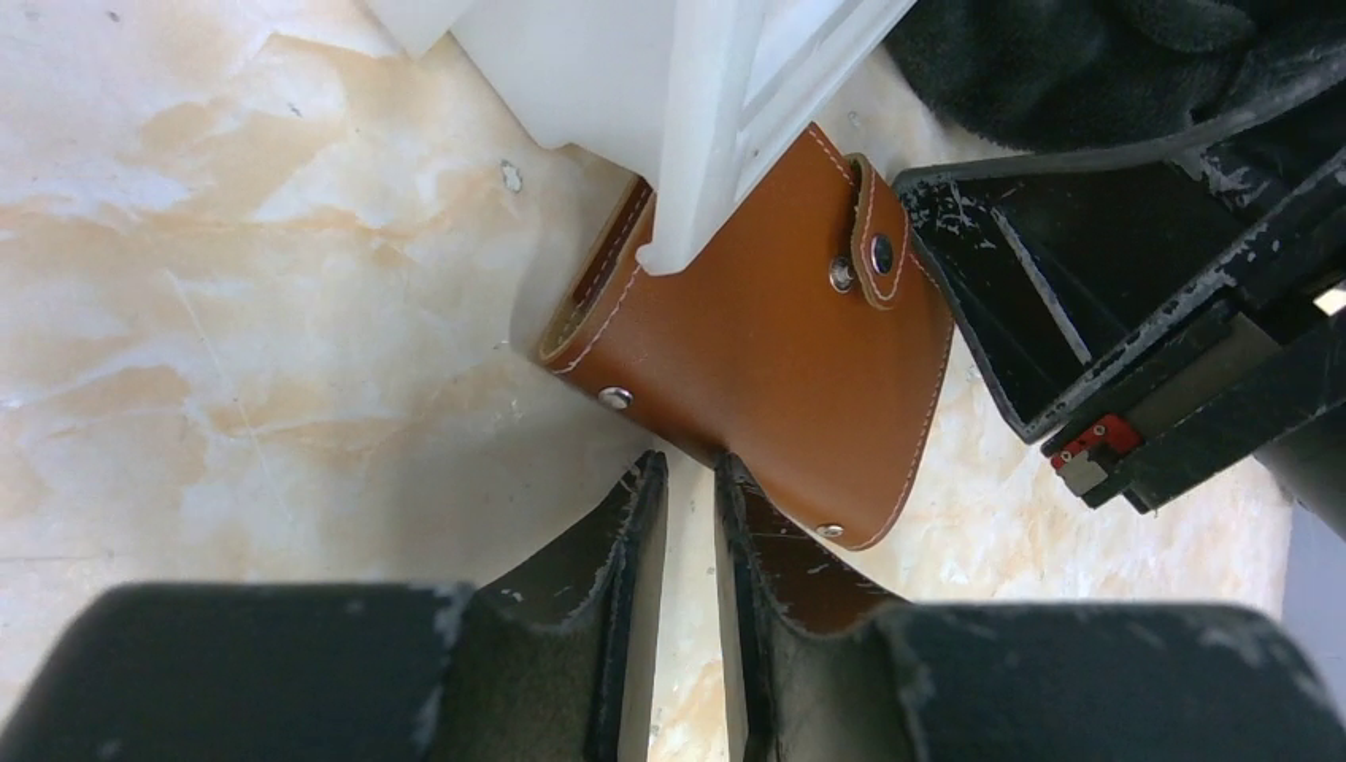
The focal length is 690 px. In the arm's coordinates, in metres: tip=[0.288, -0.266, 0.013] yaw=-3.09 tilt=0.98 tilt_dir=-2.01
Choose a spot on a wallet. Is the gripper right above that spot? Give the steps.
Wallet: pixel (769, 356)
Where the gripper would land: (684, 470)
Offset right in the picture ~ 0.015 m
Offset up in the picture ~ 0.024 m
Picture right, in the arm's axes = (cos(yaw), sin(yaw)) = (cos(-3.09), sin(-3.09)) = (-0.999, -0.052)
Picture up, in the arm's axes = (-sin(yaw), cos(yaw)) = (0.052, -0.999)
Move = offset right * picture right + offset up * picture up = 0.015 * (-0.999, -0.052) + 0.024 * (0.052, -0.999) = (-0.014, -0.025) m
Target = tip + move = (0.288, -0.266) + (-0.014, -0.025) = (0.274, -0.291) m
Distance to move = sqrt((-0.014)**2 + (-0.025)**2) = 0.029 m
Lined up (within 0.02 m)? 0.029 >= 0.02, so no
